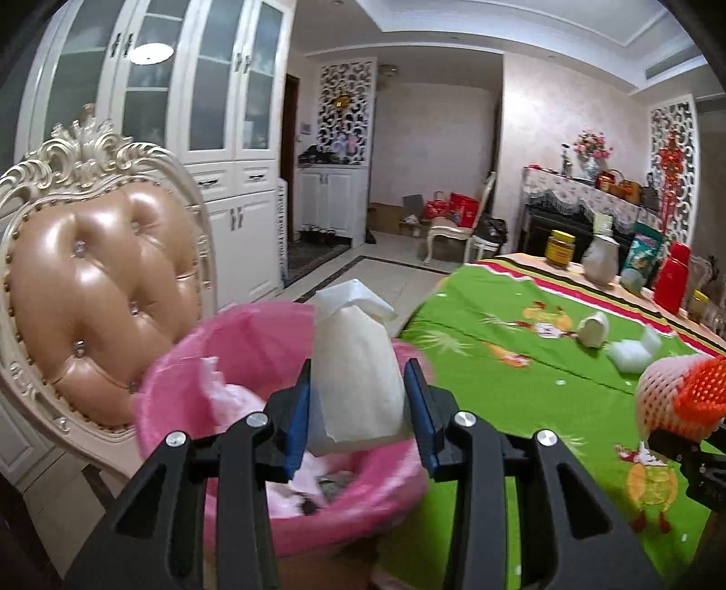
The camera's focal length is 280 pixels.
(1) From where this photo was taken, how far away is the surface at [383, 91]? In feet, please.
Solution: ~10.9 ft
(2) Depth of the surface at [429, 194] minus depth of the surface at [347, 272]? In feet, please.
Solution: ~3.8 ft
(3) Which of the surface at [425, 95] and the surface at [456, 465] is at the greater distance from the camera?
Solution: the surface at [425, 95]
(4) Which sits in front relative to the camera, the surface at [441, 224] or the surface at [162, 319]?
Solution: the surface at [162, 319]
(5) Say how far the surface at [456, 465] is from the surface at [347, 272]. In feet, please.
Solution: ~8.3 ft
